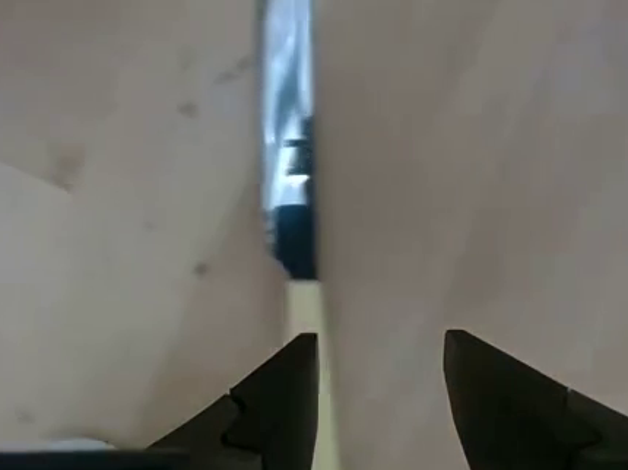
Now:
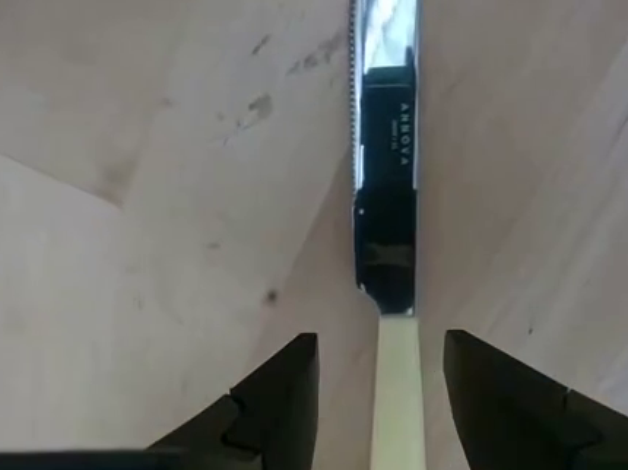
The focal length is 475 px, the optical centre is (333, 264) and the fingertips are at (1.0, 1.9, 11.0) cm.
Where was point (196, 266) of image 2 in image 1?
[133, 244]
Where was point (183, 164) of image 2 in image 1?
[124, 157]
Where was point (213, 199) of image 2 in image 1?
[149, 187]
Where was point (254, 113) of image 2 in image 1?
[184, 116]
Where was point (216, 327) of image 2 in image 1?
[151, 297]
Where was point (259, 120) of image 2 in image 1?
[187, 122]
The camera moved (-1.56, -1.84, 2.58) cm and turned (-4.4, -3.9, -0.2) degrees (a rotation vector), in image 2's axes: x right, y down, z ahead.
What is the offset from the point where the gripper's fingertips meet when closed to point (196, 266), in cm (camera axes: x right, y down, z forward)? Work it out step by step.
Same point in image 1: (133, 244)
Lens distortion: small
With the camera's turn undone = (133, 244) rotated by (4.4, 3.9, 0.2) degrees = (169, 208)
Parallax in y = 208 - 266 = -58 px
Pixels from centre = 208 - 264 = -56 px
Depth = (focal length * move down - pixels from centre * move ahead) / parallax = (475 * (-1.84) - (-56) * 2.58) / (-58) = (-874 - (-144.48)) / (-58) = -729.52 / (-58) = 12.6 cm
Right of the camera = (x - centre x) * depth / focal length = (196 - 333) * 12.6 / 475 = -3.6 cm
Down from the camera = (y - centre y) * depth / focal length = (266 - 264) * 12.6 / 475 = 0.1 cm
Offset = (right, down, depth) - fingertips = (-3.6, 0.1, 12.6) - (1.0, 1.9, 11.0) = (-4.6, -1.8, 1.6) cm
Between the fingers? no
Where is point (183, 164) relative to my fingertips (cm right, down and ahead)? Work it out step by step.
Same point in image 1: (124, 157)
Lens distortion: small
With the camera's turn undone = (124, 157) rotated by (4.4, 3.9, 0.2) degrees = (158, 121)
Parallax in y = 121 - 164 = -43 px
Pixels from centre = 121 - 264 = -143 px
Depth = (focal length * move down - pixels from centre * move ahead) / parallax = (475 * (-1.84) - (-143) * 2.58) / (-43) = (-874 - (-368.94)) / (-43) = -505.06 / (-43) = 11.7 cm
Right of the camera = (x - centre x) * depth / focal length = (183 - 333) * 11.7 / 475 = -3.7 cm
Down from the camera = (y - centre y) * depth / focal length = (164 - 264) * 11.7 / 475 = -2.5 cm
Offset = (right, down, depth) - fingertips = (-3.7, -2.5, 11.7) - (1.0, 1.9, 11.0) = (-4.7, -4.4, 0.7) cm
Between the fingers? no
